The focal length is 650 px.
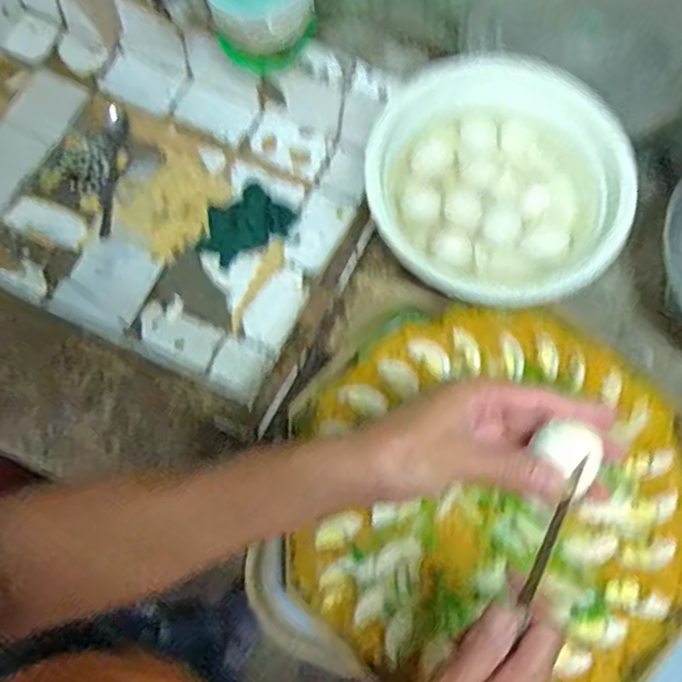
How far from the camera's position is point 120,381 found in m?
0.64

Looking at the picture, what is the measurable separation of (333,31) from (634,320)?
0.47 meters

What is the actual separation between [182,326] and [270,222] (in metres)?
0.17

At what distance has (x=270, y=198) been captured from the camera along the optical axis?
2.661 ft

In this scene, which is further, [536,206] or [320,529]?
[536,206]

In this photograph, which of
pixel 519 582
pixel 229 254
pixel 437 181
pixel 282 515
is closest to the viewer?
pixel 282 515

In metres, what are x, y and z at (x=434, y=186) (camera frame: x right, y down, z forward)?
(0.094, -0.154, 0.647)

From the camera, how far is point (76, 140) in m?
0.84

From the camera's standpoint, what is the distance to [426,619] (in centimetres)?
53.2

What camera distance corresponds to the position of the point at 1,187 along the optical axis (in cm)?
83.6

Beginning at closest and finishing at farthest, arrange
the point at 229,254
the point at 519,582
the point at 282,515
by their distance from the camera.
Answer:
the point at 282,515
the point at 519,582
the point at 229,254

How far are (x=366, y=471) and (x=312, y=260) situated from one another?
0.47m

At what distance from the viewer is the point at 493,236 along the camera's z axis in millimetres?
665

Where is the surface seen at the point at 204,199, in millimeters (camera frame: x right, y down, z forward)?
(-172, -178, 815)

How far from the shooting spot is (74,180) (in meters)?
0.82

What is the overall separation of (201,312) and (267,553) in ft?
1.04

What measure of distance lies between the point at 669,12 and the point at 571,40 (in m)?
0.09

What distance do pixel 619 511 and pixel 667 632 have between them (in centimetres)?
10.0

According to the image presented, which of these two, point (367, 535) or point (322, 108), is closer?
point (367, 535)

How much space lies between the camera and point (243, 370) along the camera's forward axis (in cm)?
75.7

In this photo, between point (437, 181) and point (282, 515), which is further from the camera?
point (437, 181)

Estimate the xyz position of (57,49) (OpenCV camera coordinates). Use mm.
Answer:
(-391, -403, 896)

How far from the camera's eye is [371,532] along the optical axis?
1.808ft
